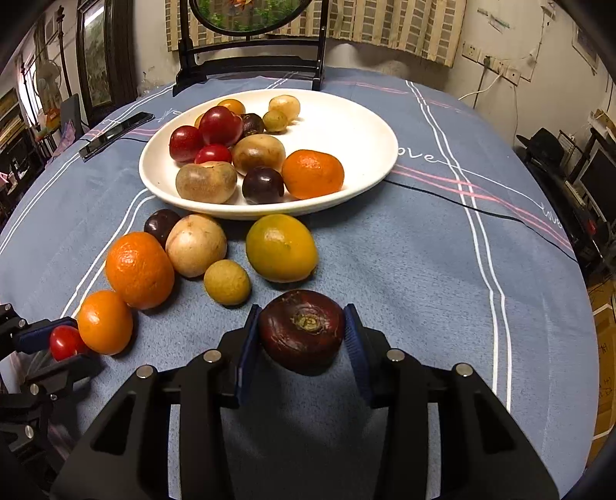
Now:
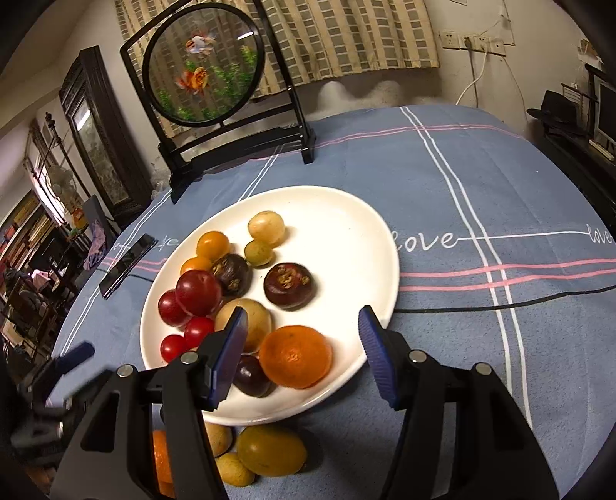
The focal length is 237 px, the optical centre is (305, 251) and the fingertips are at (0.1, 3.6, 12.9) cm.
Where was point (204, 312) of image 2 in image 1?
[221, 142]
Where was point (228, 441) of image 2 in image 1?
[223, 250]
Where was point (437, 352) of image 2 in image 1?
[422, 214]
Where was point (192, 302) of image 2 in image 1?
[215, 130]
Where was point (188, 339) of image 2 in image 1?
[202, 158]
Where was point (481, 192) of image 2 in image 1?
[460, 146]
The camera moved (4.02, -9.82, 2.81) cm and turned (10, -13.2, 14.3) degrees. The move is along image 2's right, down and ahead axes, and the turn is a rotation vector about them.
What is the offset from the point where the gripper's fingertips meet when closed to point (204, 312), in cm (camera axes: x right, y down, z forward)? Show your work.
In image 1: (221, 142)
Lens distortion: too large to triangulate
Depth by eye ≈ 18.2 cm
Right of the camera ≈ -8.4 cm
Down from the camera ≈ 5.2 cm
Offset = (right, down, depth) − fingertips = (-8.4, 5.2, 18.2) − (0.1, 3.6, 12.9) = (-8.5, 1.6, 5.3) cm
Between the fingers? no
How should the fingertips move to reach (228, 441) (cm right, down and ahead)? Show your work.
In image 1: (223, 250)
Lens distortion: too large to triangulate
Depth by eye ≈ 11.8 cm
Right of the camera ≈ -5.3 cm
Down from the camera ≈ 13.2 cm
Offset = (right, down, depth) − fingertips = (-5.3, 13.2, 11.8) − (0.1, 3.6, 12.9) = (-5.4, 9.6, -1.1) cm
Between the fingers? no
